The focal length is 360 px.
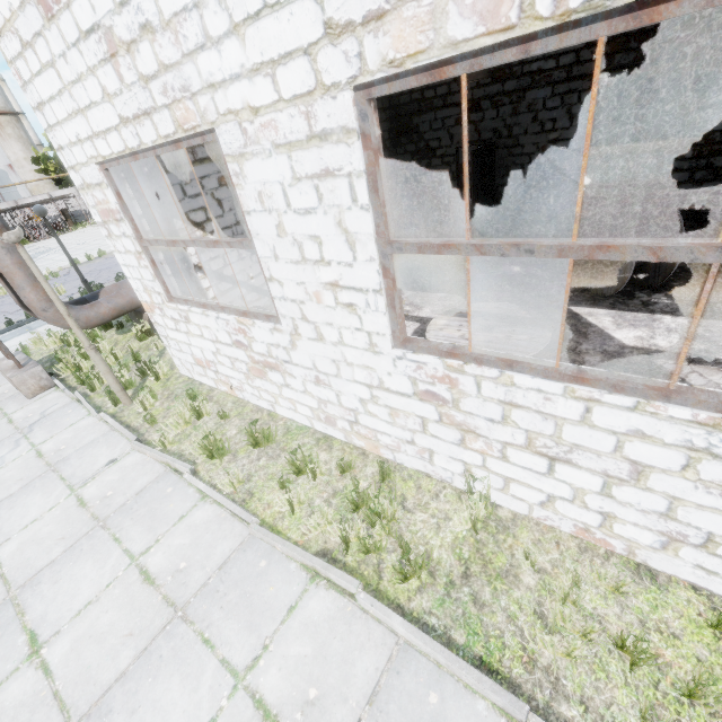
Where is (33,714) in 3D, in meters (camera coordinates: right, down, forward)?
(-2.84, 3.07, 3.13)

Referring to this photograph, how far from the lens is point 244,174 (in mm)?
3465

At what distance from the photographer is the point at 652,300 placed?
600 centimetres

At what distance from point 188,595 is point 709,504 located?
183 inches

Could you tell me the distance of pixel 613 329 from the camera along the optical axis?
5.52 meters

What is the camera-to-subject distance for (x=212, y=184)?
23.6 ft

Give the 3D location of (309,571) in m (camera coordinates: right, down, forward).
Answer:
(-0.53, 2.17, 3.72)

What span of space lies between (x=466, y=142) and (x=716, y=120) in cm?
549

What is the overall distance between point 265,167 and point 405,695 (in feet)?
14.8

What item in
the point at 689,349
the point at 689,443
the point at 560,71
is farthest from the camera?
the point at 560,71

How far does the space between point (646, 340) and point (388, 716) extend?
18.0 ft

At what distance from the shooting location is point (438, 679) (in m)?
2.83

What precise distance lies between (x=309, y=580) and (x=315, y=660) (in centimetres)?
67

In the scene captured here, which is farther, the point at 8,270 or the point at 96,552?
the point at 8,270

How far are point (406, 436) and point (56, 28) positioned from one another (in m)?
5.89

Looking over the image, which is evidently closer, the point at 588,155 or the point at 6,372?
the point at 6,372

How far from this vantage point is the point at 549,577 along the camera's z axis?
3277 millimetres

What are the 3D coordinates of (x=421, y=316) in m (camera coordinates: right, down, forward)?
(1.17, -0.87, 7.03)

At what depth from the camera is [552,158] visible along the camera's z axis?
9.62 m

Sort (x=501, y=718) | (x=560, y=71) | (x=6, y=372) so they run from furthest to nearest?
1. (x=560, y=71)
2. (x=6, y=372)
3. (x=501, y=718)

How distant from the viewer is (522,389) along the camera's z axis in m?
2.96

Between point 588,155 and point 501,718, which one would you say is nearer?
point 501,718

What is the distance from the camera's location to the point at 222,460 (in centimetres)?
529
